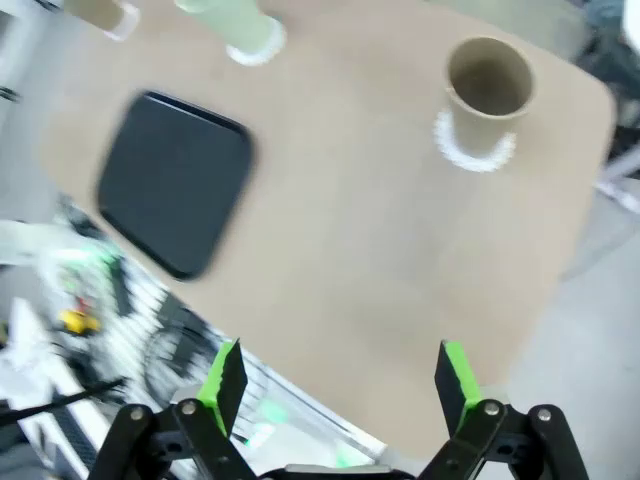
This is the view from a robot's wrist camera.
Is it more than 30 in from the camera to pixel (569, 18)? Yes.
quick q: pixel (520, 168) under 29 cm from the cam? No.
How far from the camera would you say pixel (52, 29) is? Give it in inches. Estimated at 89.7 in.
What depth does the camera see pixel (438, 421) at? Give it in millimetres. The depth is 422 mm.
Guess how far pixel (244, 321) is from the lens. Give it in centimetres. It's about 51.5 cm away.
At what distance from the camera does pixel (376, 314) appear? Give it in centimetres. About 45.4 cm.
